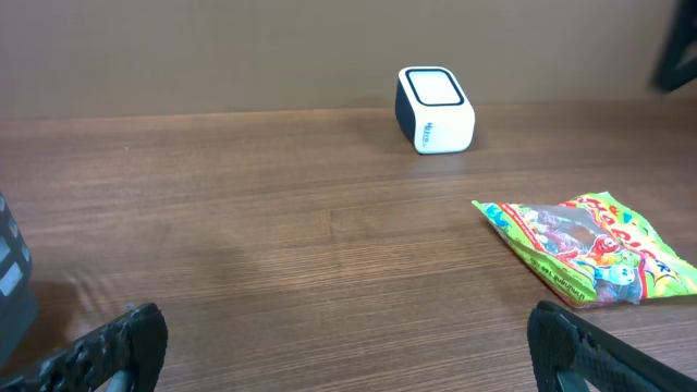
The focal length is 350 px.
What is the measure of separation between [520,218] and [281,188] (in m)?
0.260

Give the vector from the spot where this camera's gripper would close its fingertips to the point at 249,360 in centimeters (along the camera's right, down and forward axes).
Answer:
(-7.0, 8.2, 15.3)

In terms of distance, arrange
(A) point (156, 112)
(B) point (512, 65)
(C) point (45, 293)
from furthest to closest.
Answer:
(B) point (512, 65), (A) point (156, 112), (C) point (45, 293)

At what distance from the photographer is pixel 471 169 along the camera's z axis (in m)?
0.477

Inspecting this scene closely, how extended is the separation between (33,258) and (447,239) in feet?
1.272

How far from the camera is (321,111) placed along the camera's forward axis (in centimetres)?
60.4

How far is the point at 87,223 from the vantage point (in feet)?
1.167

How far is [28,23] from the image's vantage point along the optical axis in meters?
0.469

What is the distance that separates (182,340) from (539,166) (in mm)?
477

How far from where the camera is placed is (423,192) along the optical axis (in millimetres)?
426

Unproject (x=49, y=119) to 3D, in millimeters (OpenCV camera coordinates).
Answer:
(-464, -120, 540)

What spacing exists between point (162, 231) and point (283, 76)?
0.328 meters

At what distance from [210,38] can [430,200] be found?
398 mm

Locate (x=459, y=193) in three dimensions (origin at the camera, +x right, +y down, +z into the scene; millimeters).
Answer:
(133, -5, 430)

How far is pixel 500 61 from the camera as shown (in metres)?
0.629

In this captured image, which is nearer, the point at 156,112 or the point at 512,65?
the point at 156,112

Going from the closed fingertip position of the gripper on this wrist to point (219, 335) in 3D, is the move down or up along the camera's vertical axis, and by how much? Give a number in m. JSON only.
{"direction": "down", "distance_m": 0.070}

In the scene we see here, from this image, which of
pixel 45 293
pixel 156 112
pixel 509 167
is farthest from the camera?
pixel 156 112

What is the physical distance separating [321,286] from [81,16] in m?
0.498

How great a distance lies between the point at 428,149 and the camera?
49.7 centimetres

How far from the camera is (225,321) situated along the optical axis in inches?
10.72

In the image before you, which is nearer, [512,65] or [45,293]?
[45,293]

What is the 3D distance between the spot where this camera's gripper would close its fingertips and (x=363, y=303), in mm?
204

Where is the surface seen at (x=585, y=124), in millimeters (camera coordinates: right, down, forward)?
(416, -128, 619)

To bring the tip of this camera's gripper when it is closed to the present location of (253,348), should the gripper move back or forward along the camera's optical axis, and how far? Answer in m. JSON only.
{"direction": "forward", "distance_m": 0.161}

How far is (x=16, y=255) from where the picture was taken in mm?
241

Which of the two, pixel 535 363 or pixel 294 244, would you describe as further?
pixel 294 244
